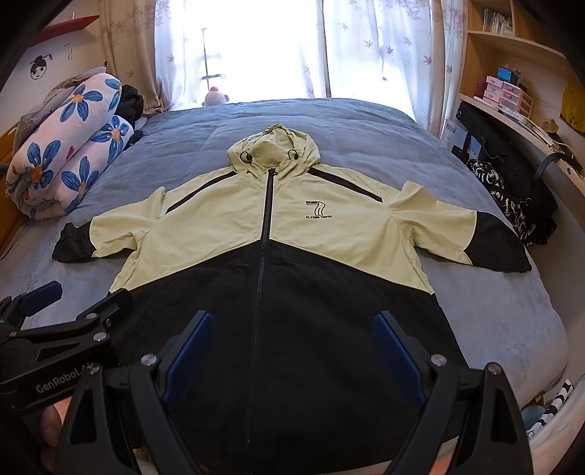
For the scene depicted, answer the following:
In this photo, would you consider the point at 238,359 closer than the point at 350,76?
Yes

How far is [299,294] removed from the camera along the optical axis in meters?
0.306

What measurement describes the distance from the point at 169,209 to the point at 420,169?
2.369ft

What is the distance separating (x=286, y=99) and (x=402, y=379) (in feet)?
4.672

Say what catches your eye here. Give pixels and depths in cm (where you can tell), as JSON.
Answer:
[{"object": "black bag", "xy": [512, 161]}, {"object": "plush toy", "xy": [216, 98], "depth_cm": 114.7}, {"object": "rolled flower-print quilt", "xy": [70, 146]}, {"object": "hooded jacket", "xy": [293, 234], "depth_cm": 40.1}]

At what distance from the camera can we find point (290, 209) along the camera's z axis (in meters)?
0.449

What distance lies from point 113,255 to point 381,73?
5.061 feet

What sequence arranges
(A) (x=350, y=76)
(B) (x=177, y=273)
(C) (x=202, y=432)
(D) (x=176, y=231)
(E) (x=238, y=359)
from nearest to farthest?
(C) (x=202, y=432) → (E) (x=238, y=359) → (B) (x=177, y=273) → (D) (x=176, y=231) → (A) (x=350, y=76)

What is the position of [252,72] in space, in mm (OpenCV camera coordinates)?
(-256, -1122, 1046)

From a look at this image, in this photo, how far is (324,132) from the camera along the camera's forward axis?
0.724 meters

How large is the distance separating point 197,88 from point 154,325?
1.549m

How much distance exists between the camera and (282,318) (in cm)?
28.0

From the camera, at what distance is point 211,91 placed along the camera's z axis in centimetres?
113.1

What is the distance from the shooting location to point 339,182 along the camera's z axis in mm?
510

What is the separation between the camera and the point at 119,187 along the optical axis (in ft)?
1.853

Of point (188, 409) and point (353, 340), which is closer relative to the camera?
point (188, 409)

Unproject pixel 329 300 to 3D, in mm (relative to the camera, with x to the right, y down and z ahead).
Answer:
(50, 67, 300)

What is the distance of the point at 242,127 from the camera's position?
0.768 metres
